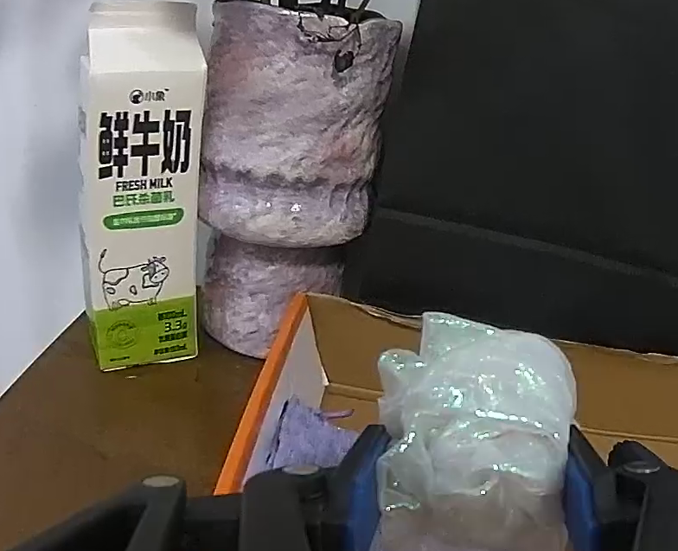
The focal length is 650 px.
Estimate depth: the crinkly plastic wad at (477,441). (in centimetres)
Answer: Around 12.4 centimetres.
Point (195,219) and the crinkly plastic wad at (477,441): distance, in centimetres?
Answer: Somewhere around 30.8 centimetres.
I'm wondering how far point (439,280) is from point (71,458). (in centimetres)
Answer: roughly 25.2 centimetres
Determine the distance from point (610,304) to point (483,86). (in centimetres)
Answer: Approximately 16.1 centimetres.
